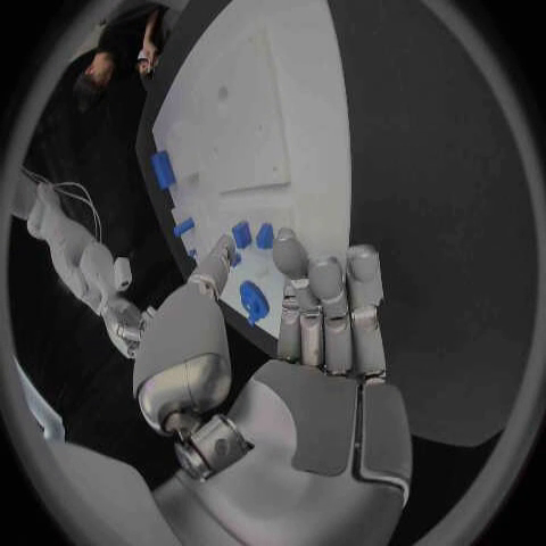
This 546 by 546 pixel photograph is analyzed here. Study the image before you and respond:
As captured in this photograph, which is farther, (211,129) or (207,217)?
(207,217)

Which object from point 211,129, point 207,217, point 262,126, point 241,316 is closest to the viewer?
point 262,126

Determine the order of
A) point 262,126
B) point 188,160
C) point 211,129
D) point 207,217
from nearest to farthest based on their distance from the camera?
point 262,126
point 211,129
point 188,160
point 207,217

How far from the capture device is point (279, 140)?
0.348ft

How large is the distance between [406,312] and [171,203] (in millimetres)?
489

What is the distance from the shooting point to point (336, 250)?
13.2 cm

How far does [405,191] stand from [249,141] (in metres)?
0.130

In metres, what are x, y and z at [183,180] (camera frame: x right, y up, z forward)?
(-0.166, 0.136, 0.235)

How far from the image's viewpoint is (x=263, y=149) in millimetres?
117

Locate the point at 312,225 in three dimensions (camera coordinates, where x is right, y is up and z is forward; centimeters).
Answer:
(3.4, 3.4, 13.5)

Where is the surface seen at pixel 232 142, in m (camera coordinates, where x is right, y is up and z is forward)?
(-0.042, 0.104, 0.131)

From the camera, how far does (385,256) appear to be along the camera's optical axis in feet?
0.356

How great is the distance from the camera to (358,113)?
2.83 inches

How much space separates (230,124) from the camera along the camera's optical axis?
12.2 centimetres

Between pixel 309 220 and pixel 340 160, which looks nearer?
pixel 340 160

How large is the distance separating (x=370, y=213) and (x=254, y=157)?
106 mm

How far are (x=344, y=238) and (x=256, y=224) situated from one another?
91 mm

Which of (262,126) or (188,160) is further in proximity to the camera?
(188,160)

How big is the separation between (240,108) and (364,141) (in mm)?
107

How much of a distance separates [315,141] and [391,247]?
89 millimetres

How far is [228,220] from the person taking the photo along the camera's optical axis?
0.194 metres

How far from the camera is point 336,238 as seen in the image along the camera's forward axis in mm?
126

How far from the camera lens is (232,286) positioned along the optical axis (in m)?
0.306
